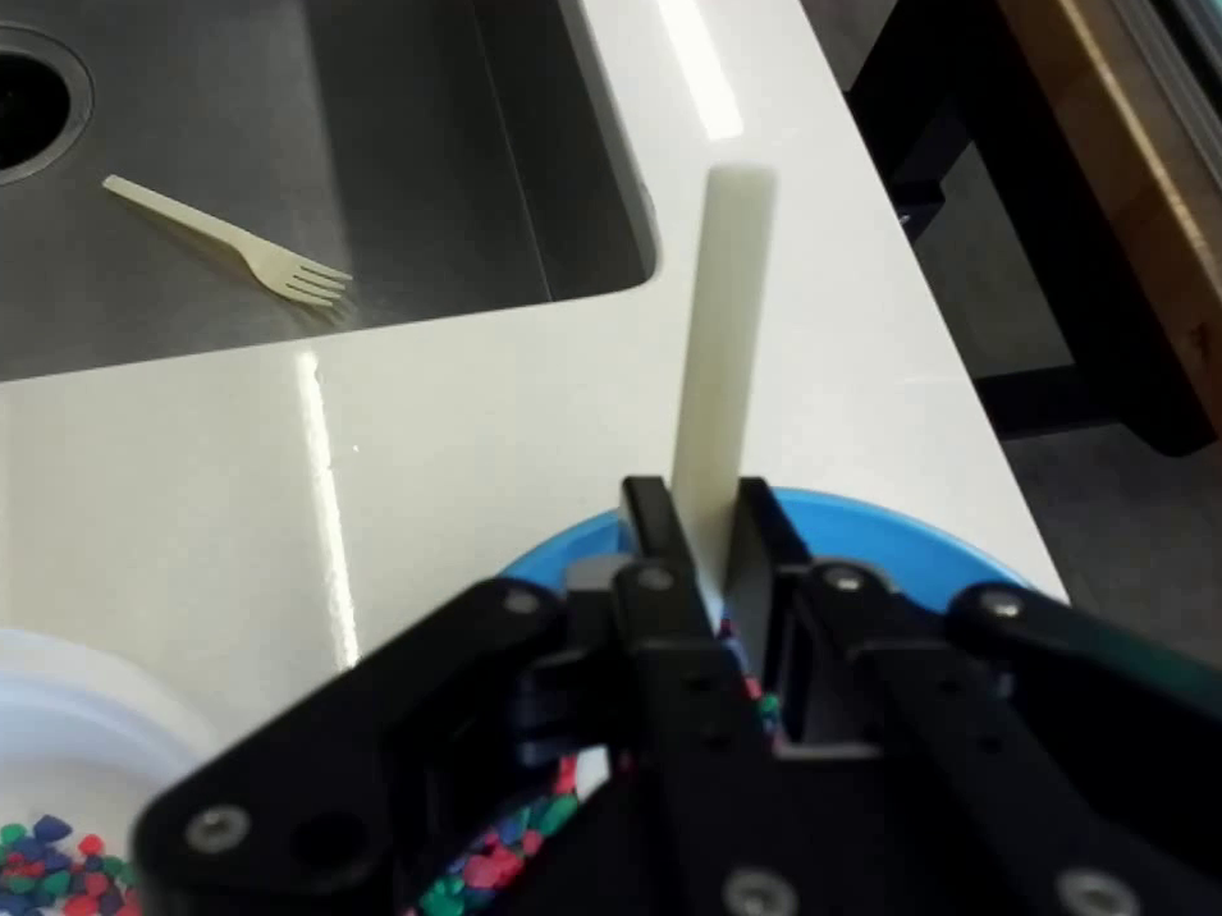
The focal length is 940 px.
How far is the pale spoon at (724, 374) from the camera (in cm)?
15.4
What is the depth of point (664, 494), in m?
0.16
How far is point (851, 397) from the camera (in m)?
0.29
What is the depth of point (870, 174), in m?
0.33
